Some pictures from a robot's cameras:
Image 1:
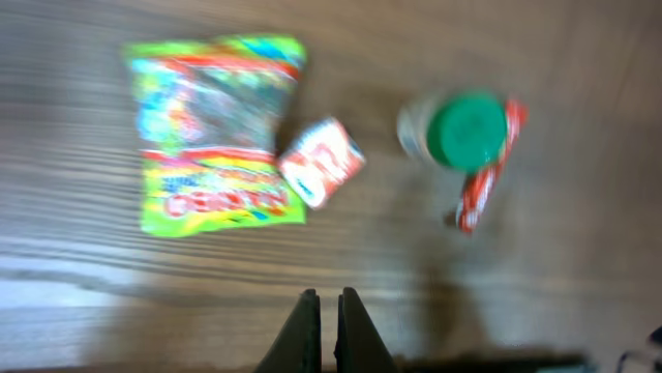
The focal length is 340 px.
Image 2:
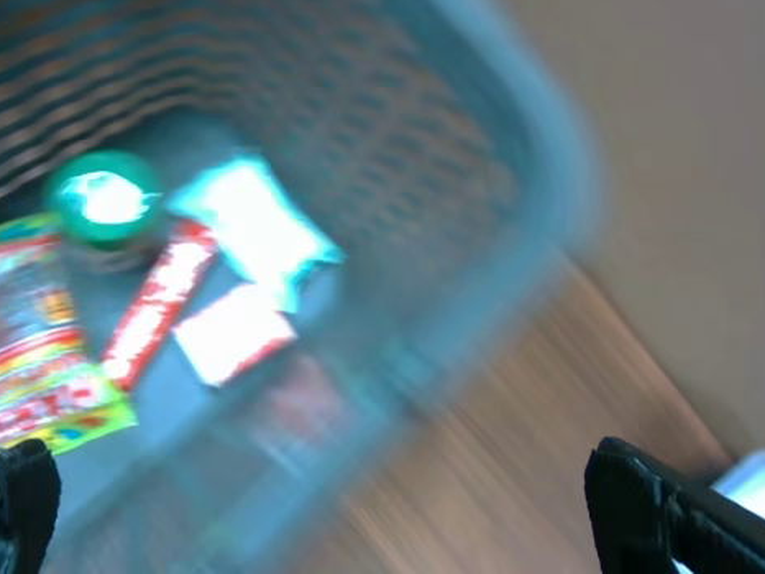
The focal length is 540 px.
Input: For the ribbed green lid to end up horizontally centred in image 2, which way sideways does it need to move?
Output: Right
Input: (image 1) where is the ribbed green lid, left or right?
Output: Right
